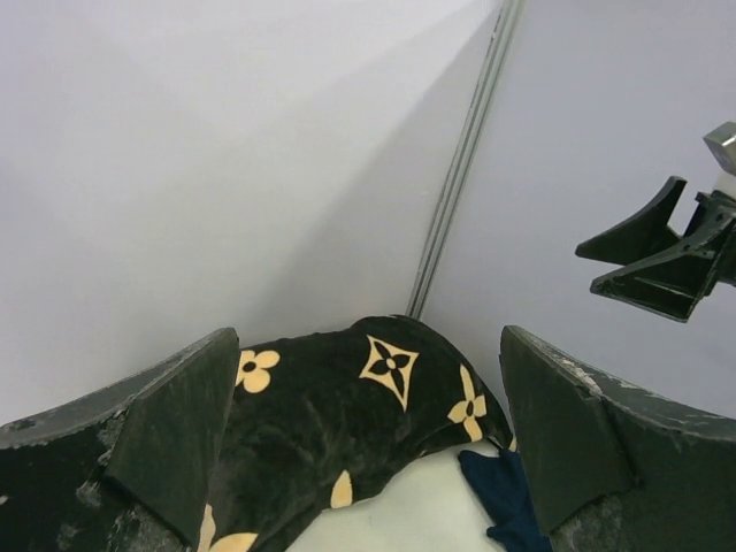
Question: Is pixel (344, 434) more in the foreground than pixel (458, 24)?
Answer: Yes.

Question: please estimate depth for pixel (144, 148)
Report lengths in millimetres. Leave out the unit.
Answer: 643

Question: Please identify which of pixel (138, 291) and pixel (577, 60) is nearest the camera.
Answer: pixel (138, 291)

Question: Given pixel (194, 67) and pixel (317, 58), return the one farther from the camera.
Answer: pixel (317, 58)

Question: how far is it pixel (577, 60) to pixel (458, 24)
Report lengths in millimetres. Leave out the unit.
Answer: 248

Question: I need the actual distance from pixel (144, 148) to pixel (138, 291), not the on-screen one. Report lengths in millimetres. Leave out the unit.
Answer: 231

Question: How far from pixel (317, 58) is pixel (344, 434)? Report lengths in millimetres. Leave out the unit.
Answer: 619

